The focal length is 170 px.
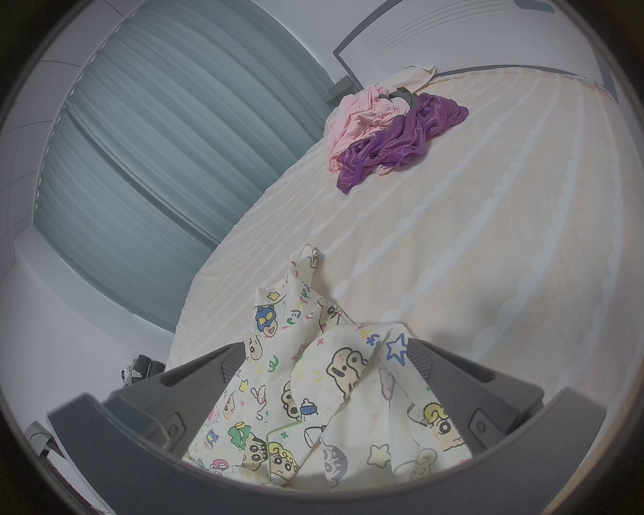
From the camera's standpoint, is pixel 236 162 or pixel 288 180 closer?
pixel 288 180

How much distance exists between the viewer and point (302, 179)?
65.6cm

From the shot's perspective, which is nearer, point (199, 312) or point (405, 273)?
point (405, 273)

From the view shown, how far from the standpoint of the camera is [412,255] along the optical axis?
0.18 meters

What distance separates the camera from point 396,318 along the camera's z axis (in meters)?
0.15

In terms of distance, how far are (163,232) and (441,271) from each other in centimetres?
188.9

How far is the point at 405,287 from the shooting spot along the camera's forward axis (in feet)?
0.55

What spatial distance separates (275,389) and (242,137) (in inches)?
60.92

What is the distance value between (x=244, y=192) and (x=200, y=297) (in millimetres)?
960

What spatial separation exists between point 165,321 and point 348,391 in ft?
8.51

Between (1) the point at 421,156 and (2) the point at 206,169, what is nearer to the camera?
(1) the point at 421,156

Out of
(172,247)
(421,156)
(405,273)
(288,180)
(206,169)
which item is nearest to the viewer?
(405,273)

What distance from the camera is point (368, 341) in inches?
5.35

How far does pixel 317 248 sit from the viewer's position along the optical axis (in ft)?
1.01

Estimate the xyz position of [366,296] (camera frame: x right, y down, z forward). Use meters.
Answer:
(0.051, 0.044, 0.192)

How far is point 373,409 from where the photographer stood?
0.371ft

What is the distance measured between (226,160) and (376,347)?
1548 mm

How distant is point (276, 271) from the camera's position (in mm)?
357

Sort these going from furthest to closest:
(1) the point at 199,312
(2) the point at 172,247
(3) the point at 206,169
(2) the point at 172,247 > (3) the point at 206,169 > (1) the point at 199,312

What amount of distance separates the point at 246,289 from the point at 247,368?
0.21 metres

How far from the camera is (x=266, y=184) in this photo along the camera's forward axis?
1.36 metres

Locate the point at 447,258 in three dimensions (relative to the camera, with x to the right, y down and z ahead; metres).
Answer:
(0.128, 0.001, 0.151)

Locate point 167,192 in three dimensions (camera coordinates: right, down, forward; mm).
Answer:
(-1275, -537, 1090)
